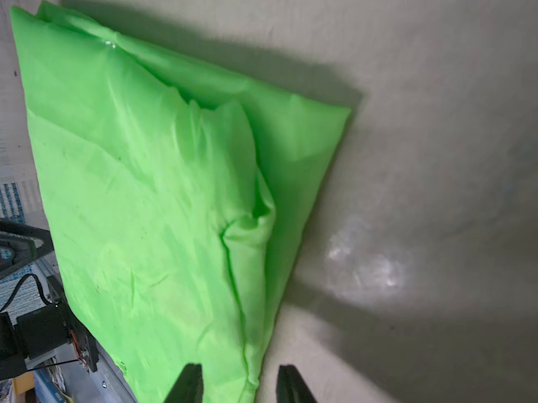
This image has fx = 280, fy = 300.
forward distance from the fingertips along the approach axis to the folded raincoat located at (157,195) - 4.0 cm
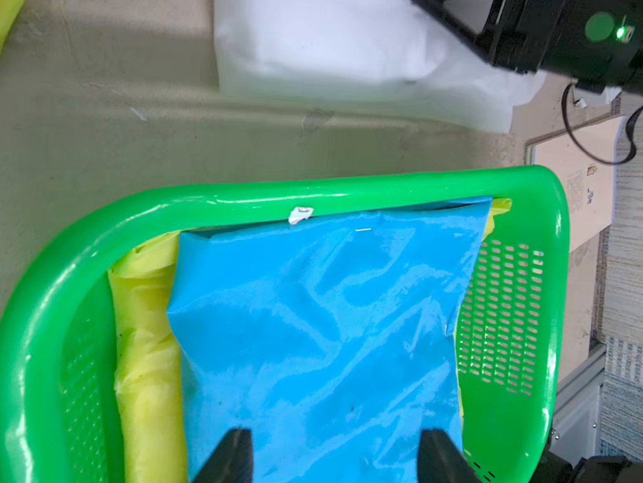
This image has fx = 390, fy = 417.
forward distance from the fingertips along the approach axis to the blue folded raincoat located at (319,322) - 10.7 cm
